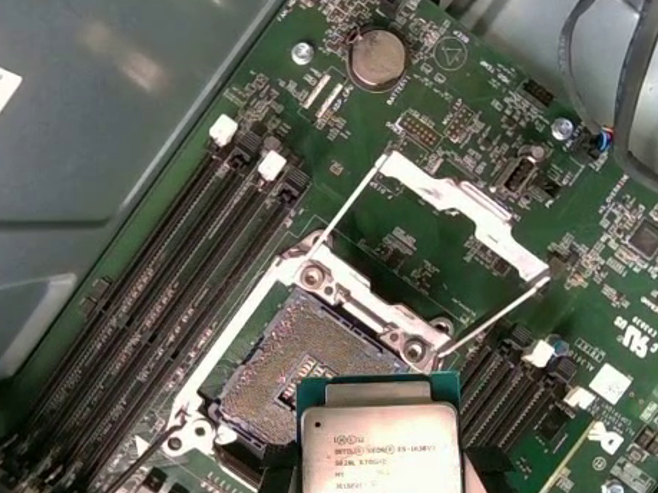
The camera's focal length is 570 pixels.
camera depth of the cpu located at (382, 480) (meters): 0.14
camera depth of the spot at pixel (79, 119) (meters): 0.14
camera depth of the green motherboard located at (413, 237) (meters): 0.21
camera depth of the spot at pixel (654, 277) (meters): 0.21
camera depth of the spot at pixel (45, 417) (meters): 0.22
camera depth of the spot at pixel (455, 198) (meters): 0.16
